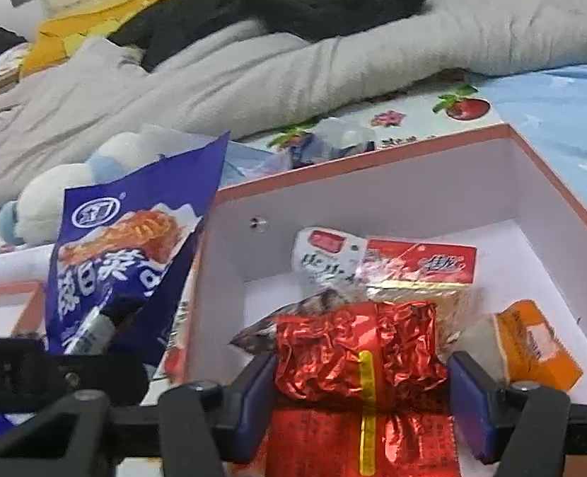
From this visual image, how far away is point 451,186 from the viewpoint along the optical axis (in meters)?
0.51

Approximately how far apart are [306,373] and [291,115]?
2.331 feet

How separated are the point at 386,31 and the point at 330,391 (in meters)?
0.80

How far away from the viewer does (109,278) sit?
0.21 metres

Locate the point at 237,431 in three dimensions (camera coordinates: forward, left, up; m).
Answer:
(0.095, 0.011, -0.036)

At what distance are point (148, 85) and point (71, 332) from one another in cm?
75.4

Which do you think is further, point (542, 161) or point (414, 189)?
point (414, 189)

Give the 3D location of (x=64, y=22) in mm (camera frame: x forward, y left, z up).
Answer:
(1802, 919, 835)

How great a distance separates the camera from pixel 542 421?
77 mm

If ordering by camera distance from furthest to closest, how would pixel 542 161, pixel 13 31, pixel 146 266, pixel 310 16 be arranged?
pixel 13 31, pixel 310 16, pixel 542 161, pixel 146 266

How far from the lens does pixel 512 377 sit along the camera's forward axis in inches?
12.17

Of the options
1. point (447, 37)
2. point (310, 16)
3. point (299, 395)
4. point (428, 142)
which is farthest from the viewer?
point (310, 16)

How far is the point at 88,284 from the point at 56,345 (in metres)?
0.04

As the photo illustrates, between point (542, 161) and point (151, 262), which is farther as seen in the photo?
point (542, 161)

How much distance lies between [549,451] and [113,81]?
1125 mm

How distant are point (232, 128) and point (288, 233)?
0.33m

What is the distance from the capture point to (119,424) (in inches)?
3.47

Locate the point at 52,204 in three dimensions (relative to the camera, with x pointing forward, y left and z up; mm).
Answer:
(645, 321, 45)

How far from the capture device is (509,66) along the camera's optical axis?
2.534 feet

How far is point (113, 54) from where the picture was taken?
1.15 meters

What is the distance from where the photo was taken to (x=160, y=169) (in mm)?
258

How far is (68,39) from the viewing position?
5.550ft

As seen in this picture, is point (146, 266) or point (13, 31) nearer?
point (146, 266)
